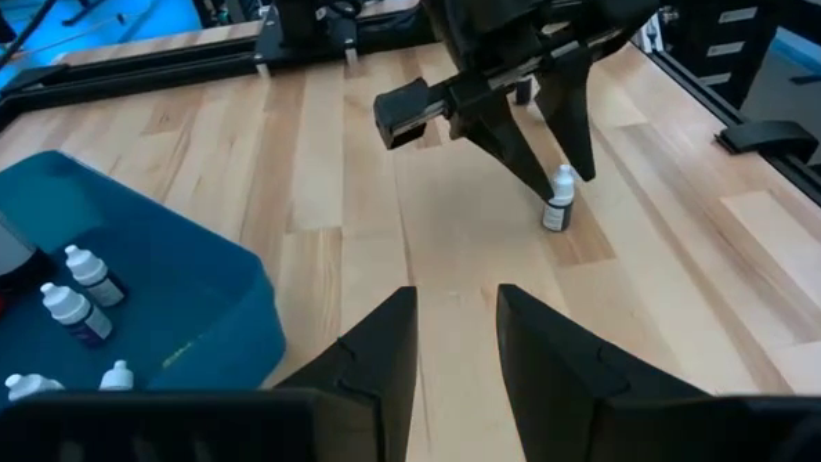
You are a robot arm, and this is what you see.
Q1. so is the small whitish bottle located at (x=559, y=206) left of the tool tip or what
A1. Nope

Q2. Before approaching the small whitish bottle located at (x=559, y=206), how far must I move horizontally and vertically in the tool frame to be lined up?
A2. Right by 80 millimeters, then down by 30 millimeters

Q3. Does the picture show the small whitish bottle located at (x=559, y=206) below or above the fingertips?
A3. Above

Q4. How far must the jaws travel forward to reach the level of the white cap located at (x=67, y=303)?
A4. 132 millimeters

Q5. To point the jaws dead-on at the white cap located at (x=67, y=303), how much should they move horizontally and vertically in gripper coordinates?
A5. Left by 217 millimeters, then down by 74 millimeters

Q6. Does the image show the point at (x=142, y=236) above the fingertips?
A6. Yep

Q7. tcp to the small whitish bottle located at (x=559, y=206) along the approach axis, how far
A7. 182 millimeters

